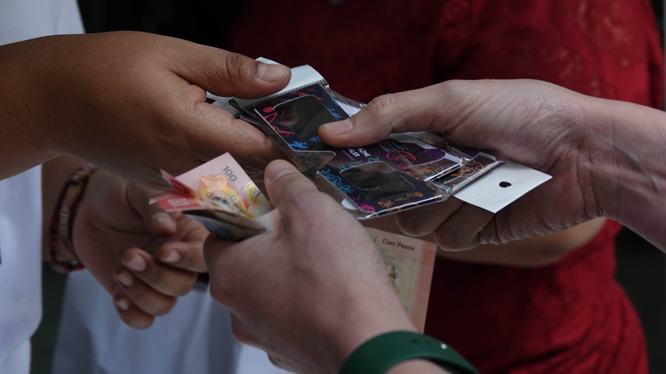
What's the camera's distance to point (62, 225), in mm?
488 millimeters
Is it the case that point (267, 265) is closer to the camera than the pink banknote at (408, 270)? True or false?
True
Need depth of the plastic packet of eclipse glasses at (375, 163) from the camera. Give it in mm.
328 millimeters
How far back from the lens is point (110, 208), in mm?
473 millimeters
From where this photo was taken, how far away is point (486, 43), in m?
0.45 meters
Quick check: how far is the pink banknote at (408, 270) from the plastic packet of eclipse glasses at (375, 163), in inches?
3 inches
